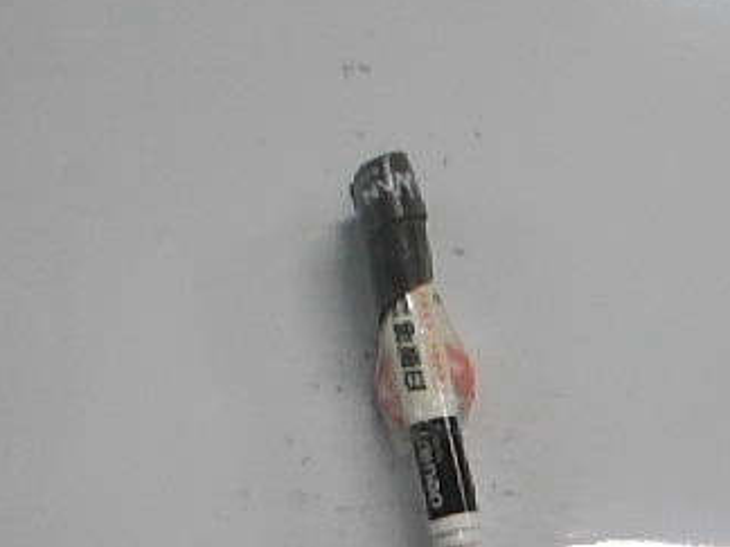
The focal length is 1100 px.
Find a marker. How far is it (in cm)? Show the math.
Location: (424, 363)
Opposite edges: (380, 395), (474, 382)
Size in the image = √((474 − 380)² + (395 − 382)²) = 95 px
Actual size ≈ 2.8 cm
Depth = focal length × actual size ÷ size in the image = 1100 × 2.8 ÷ 95 = 32.4 cm
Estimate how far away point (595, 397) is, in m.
0.341
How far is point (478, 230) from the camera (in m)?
0.350
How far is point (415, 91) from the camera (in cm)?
35.6
